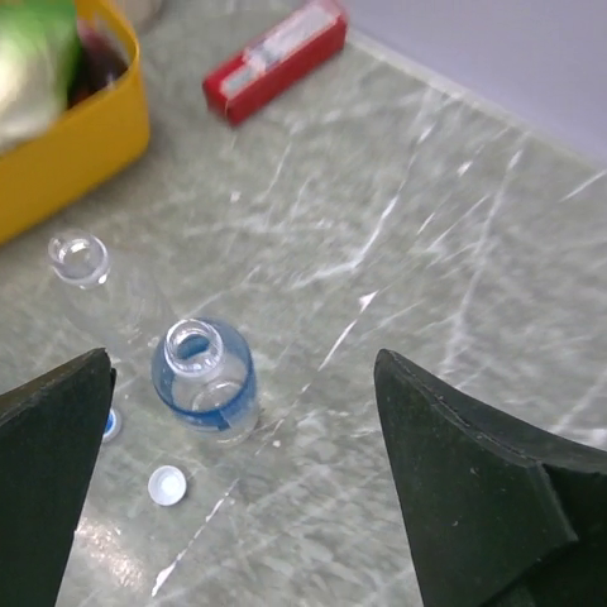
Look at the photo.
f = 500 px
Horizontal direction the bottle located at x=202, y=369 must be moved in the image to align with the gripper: right.
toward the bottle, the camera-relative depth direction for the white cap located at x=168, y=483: closer
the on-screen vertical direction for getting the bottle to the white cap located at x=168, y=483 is down
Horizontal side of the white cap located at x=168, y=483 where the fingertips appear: right
